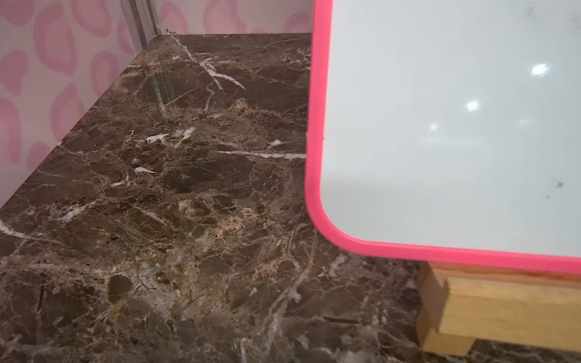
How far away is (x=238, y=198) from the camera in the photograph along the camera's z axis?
0.23m

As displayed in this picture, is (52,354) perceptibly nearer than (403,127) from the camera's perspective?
No

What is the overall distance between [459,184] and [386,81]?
43mm

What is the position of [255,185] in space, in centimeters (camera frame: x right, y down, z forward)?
(-2.7, 0.3, 23.9)

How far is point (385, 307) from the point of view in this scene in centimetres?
17.8

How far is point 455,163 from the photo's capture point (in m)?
0.13

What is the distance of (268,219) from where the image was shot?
218 mm

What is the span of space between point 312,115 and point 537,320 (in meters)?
0.09

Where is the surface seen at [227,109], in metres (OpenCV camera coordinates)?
(-0.060, -0.061, 0.306)

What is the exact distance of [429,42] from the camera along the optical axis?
0.12 m

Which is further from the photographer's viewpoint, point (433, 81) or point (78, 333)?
point (78, 333)

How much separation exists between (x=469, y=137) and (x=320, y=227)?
5.7 cm

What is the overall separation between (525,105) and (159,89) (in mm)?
303

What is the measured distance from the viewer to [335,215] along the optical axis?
13.7cm

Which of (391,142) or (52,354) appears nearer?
(391,142)

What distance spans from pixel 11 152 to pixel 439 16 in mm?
348

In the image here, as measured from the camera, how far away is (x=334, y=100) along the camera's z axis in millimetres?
124

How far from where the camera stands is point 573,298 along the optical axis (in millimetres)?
119

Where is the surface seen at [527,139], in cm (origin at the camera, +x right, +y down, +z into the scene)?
(7.3, -1.2, 12.5)

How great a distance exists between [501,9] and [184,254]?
175mm

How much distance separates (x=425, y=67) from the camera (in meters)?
0.12
